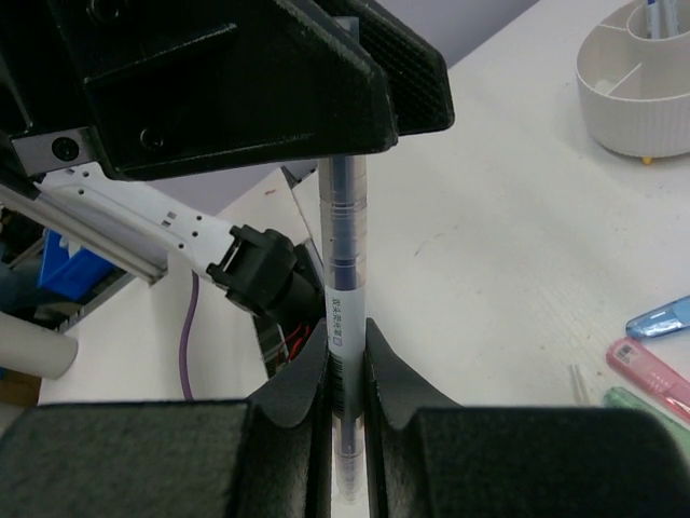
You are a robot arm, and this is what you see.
nearest pick (the point at <415, 269>, the point at <205, 329>):
the point at <415, 269>
farther object (the point at <423, 396> | the point at <400, 169>):
the point at <400, 169>
estimated 3D distance, the point at <415, 269> to the point at <400, 169>:
6.7in
farther from camera (the point at <599, 131> vs the point at <153, 247>):
the point at <153, 247>
depth to the point at <556, 355>:
15.0in
d(the point at <556, 355>, the point at <153, 247>):
26.1in
